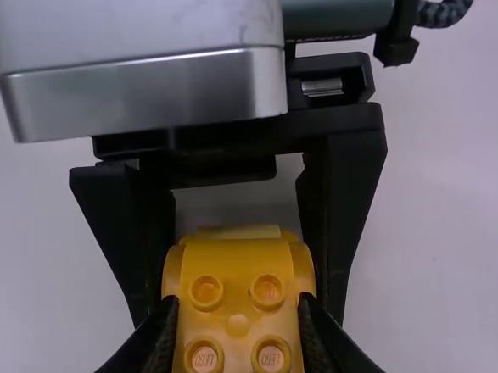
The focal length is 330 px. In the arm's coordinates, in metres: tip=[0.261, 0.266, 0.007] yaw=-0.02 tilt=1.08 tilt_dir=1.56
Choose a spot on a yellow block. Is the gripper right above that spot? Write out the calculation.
Yellow block: at (237, 277)
Going straight down, the gripper lands at: (241, 314)
Error right in the image ≈ 0.000 m
Error up in the image ≈ 0.008 m
Image right, in the arm's axes = (cos(yaw), sin(yaw)) = (cos(-0.02), sin(-0.02)) = (1.000, -0.020)
Image up, in the arm's axes = (-sin(yaw), cos(yaw)) = (0.020, 1.000)
Move = error right × image right + error up × image up = 0.000 × (1.000, -0.020) + 0.008 × (0.020, 1.000) = (0.000, 0.008) m
Target = tip + move = (0.261, 0.266) + (0.000, 0.008) = (0.261, 0.274) m
Distance to move = √(0.000² + 0.008²) = 0.008 m
Lined up (within 0.02 m)? 0.008 < 0.02, so yes
